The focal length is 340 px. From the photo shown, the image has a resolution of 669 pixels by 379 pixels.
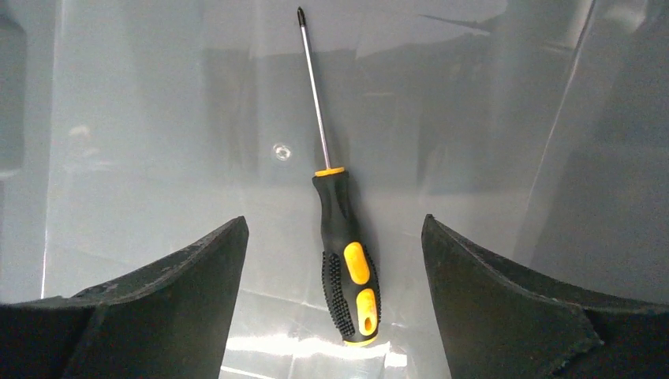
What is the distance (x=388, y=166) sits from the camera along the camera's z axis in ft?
0.55

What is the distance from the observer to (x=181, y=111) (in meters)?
0.17

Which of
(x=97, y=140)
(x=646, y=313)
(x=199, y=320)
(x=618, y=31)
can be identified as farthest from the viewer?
(x=97, y=140)

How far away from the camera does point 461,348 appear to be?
10.4cm

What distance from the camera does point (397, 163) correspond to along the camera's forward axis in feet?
0.55

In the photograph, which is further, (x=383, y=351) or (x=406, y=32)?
(x=383, y=351)

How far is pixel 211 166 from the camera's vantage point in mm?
173

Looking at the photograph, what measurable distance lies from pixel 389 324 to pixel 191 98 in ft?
0.51

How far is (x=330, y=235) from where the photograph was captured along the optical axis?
0.16m

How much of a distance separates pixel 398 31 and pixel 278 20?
0.184 ft

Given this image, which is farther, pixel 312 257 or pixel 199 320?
pixel 312 257

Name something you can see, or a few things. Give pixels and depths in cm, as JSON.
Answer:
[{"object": "grey bin", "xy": [118, 157], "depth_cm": 17.5}, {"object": "screwdriver", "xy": [347, 269], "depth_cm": 15.4}]

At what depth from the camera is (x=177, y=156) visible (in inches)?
6.81

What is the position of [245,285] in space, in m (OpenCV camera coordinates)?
(-0.049, 0.051, 0.183)

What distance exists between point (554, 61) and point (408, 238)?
0.11m

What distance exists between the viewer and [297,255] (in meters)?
0.18

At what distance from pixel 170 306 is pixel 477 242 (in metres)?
0.14

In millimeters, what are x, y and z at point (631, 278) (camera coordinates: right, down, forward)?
(152, 46, 173)
